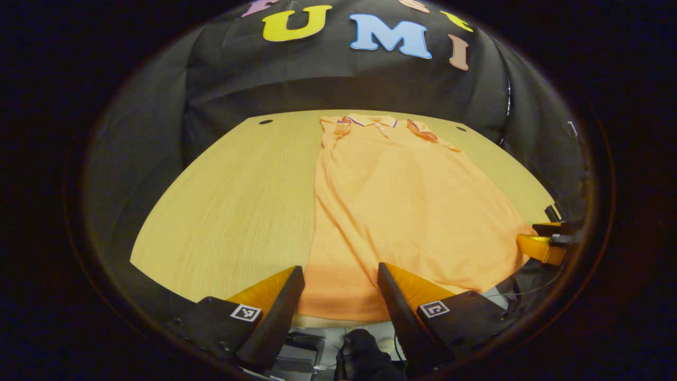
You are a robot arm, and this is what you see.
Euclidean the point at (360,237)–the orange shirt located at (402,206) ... 0.085m.
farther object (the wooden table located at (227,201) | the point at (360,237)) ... The wooden table located at (227,201).
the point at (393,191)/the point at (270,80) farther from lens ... The point at (270,80).
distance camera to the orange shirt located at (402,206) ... 0.227m.
